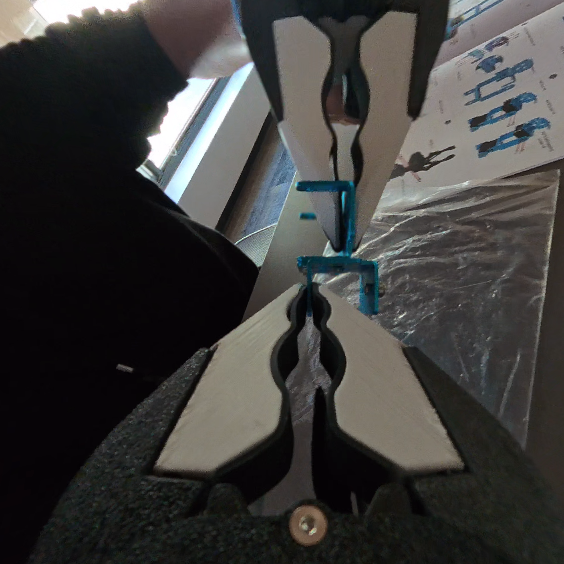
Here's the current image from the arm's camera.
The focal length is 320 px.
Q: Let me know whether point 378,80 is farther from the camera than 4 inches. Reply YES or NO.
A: YES
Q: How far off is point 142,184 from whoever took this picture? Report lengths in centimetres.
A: approximately 36.7 centimetres
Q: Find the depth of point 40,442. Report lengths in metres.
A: approximately 0.260 metres
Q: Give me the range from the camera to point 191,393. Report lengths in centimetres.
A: approximately 8.0 centimetres
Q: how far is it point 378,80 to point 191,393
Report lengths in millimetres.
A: approximately 153 millimetres
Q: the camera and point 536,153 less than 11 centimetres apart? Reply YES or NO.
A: NO
